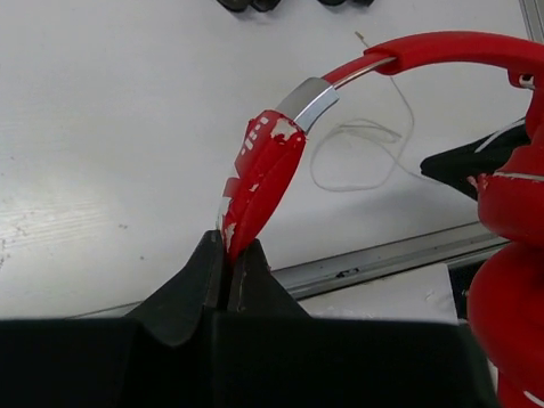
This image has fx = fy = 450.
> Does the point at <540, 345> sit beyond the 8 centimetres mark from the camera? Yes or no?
Yes.
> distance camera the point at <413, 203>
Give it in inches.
25.0
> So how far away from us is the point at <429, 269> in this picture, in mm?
622
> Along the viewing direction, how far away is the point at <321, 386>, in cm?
3.2
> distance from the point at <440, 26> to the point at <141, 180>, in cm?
51.5
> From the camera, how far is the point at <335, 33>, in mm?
617
